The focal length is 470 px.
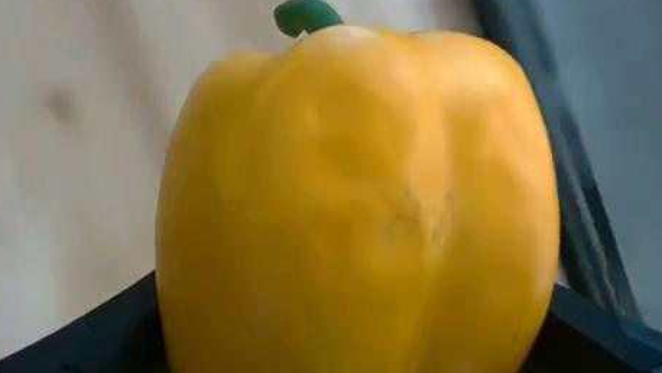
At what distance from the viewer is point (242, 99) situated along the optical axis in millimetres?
73

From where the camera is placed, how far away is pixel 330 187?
6.9 centimetres

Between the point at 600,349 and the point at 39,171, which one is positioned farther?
the point at 39,171

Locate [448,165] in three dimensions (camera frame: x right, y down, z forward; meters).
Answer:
(0.018, -0.003, 0.074)

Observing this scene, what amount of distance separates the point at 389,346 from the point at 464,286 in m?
0.015

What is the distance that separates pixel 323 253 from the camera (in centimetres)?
6.9

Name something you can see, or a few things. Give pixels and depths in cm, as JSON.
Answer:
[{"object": "yellow pepper", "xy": [356, 220], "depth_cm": 6.9}]

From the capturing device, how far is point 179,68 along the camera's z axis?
0.857 ft

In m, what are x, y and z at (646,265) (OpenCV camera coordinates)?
(1.069, 0.269, 1.648)

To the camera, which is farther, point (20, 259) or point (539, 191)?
point (20, 259)

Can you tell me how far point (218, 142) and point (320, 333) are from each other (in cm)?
3.3

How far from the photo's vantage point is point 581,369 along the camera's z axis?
72 mm

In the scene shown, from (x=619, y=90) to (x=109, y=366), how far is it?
1963 millimetres

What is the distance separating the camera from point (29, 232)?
21.9 cm

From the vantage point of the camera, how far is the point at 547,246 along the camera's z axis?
79mm

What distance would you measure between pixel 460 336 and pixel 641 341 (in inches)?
0.98

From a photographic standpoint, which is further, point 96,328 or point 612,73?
point 612,73

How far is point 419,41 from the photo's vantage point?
8.2 cm
